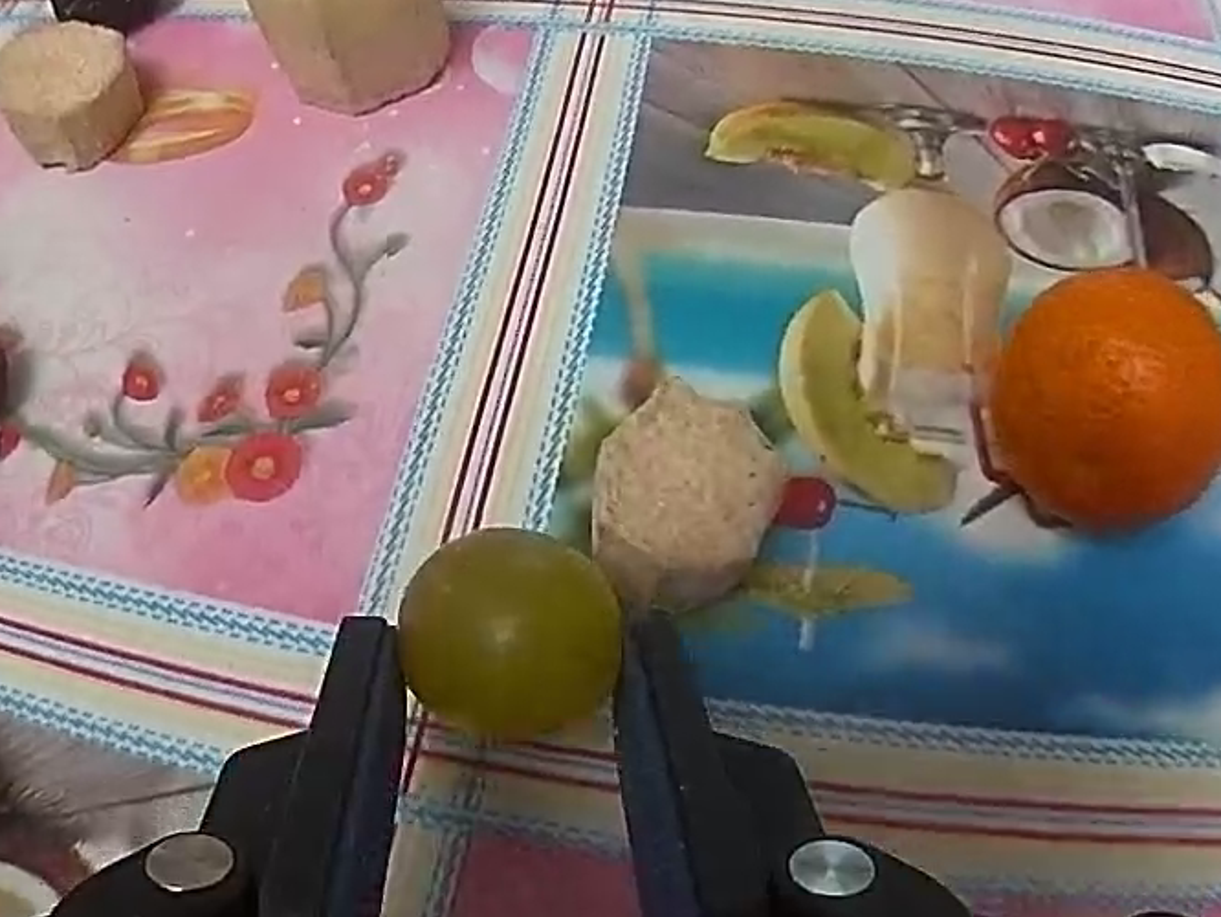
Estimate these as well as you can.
Question: Is the green grape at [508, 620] or the orange at [1121, 371] longer in real life?
A) the orange
B) the green grape
Answer: A)

Question: As the image shows it, is the orange at [1121, 371] left or right of the green grape?
A) left
B) right
Answer: B)

Question: When the orange at [1121, 371] is moved to the green grape, is the motion up or down in the image?
A) down
B) up
Answer: A)

